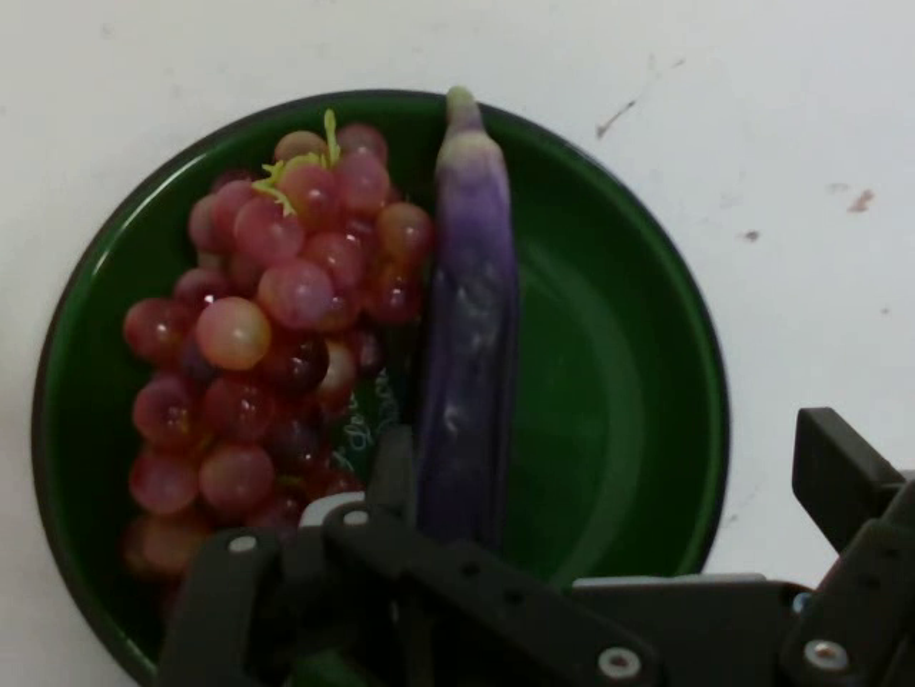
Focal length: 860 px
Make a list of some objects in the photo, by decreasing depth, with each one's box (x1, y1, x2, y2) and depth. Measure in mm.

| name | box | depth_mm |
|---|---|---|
| green plate | [33, 92, 729, 683] | 307 |
| purple eggplant | [415, 87, 519, 550] | 258 |
| red grape bunch | [123, 112, 435, 593] | 241 |

